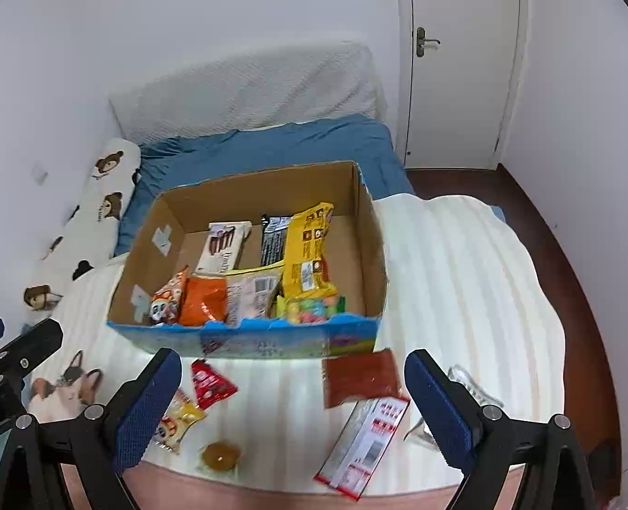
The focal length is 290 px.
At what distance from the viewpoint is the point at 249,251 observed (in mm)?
462

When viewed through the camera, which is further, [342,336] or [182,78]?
[182,78]

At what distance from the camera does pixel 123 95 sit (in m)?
1.22

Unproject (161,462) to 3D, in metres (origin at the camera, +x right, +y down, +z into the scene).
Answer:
(-0.197, 0.275, 0.263)

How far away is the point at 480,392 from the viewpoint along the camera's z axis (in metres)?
0.27

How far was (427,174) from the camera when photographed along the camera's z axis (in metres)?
1.89

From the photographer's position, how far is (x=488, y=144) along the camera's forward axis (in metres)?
1.76

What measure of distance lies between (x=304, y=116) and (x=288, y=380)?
1.50 m

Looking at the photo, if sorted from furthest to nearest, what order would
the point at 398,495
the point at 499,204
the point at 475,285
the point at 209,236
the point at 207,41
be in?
the point at 499,204
the point at 207,41
the point at 209,236
the point at 475,285
the point at 398,495

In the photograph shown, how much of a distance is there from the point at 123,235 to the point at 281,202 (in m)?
0.93

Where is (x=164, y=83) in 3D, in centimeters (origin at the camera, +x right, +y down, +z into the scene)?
(-81.0, -99.3, 123.7)

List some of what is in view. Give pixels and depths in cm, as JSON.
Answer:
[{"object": "dark red packet", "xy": [361, 380], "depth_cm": 31.2}, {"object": "red-and-white flat box", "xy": [364, 447], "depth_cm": 26.7}]

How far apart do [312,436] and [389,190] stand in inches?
35.87

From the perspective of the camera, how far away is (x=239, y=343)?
0.30 metres

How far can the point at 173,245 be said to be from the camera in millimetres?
459

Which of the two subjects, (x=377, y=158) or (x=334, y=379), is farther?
(x=377, y=158)

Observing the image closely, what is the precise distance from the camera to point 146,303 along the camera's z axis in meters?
0.37

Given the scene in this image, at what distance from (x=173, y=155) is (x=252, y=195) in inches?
49.40
